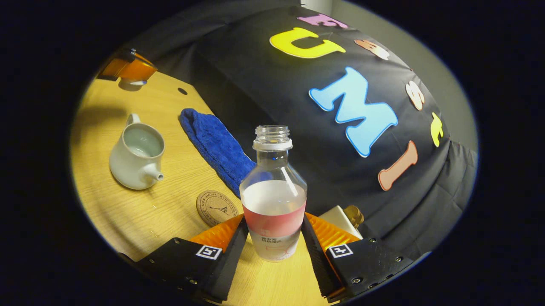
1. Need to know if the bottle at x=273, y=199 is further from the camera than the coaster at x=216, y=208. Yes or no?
No
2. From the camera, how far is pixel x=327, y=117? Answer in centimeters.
Around 46.1 centimeters
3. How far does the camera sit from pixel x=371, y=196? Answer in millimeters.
Around 450 millimeters
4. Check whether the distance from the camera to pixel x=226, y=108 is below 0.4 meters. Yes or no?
No
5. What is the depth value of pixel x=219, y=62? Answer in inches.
Around 19.6 inches
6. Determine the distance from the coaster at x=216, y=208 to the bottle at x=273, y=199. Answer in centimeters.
Around 16.1 centimeters
